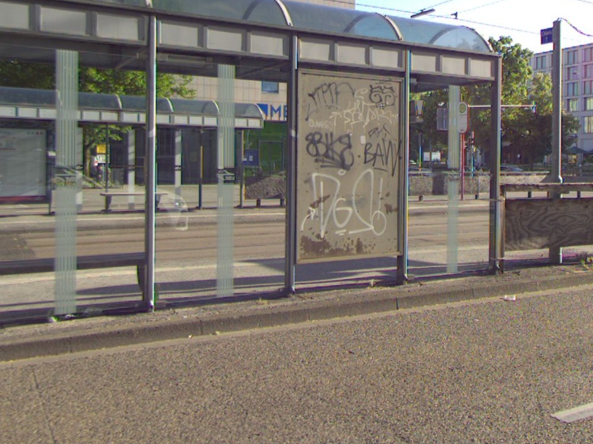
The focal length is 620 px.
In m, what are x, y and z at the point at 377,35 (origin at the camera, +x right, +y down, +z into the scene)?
(0.85, -1.90, 6.43)

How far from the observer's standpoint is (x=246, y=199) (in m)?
19.2

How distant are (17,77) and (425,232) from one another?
833 inches

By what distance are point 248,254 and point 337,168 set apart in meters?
2.84

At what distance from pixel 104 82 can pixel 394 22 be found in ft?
78.0

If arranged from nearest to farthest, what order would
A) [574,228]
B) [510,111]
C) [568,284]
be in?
[568,284] < [574,228] < [510,111]

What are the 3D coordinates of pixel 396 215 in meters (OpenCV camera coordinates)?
(1.08, -0.07, 6.72)

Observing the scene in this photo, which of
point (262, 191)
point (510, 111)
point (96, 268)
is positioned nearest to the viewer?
point (96, 268)

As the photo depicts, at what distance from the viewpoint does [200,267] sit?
7503 millimetres

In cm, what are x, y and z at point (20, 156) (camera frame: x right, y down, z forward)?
(-675, -159, 1572)

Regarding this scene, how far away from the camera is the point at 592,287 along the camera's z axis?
6865 millimetres

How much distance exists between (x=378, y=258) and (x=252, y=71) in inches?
110

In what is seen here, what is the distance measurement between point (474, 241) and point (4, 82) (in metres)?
30.4

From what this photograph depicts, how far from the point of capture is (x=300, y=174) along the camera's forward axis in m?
6.18

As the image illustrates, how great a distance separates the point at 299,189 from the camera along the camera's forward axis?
20.2 ft

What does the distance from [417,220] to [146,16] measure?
1037 centimetres

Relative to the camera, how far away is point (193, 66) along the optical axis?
721 centimetres

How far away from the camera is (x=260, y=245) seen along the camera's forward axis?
35.5 feet

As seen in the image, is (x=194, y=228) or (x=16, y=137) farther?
(x=16, y=137)

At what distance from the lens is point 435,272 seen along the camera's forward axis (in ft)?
23.2

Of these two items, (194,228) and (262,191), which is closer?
(194,228)

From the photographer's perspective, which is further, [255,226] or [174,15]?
[255,226]

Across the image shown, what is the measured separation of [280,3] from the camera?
6.14m
